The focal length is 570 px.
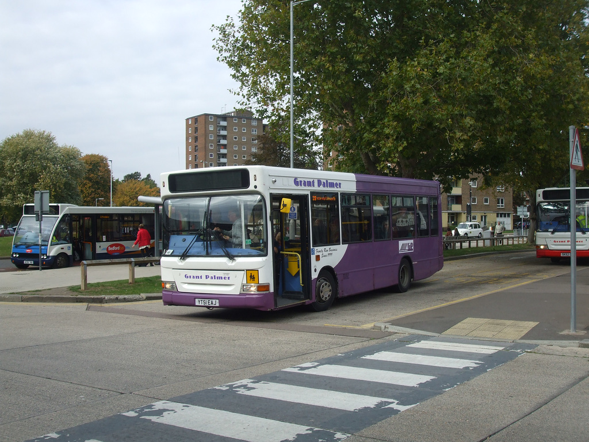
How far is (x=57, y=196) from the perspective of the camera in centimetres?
6022

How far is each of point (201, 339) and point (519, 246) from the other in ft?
109

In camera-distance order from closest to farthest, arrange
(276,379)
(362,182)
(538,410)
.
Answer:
(538,410), (276,379), (362,182)

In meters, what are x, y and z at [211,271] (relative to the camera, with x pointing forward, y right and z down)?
(10.80, -1.56, 0.96)

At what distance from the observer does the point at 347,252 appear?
1284cm

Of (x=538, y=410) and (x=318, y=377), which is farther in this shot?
(x=318, y=377)

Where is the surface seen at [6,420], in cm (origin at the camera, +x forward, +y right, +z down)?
(508, -256, 177)

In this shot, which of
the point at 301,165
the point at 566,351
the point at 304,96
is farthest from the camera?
the point at 301,165

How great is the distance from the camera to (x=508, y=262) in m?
25.9

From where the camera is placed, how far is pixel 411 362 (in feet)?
24.3

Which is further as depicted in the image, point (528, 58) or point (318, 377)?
point (528, 58)

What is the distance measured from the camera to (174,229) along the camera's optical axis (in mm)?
11289

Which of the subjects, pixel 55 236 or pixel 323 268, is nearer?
pixel 323 268

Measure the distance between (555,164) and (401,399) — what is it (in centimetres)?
3122

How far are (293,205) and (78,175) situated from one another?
2275 inches

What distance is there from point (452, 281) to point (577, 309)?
6.43 m

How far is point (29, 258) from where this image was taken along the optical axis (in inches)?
1023

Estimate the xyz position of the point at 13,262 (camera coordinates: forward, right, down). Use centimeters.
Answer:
(2627, -1291, 189)

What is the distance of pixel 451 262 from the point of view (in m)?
26.0

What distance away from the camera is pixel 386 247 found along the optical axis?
14.4 m

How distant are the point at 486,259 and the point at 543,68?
10103mm

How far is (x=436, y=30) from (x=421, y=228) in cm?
956

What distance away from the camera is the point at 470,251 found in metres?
31.0
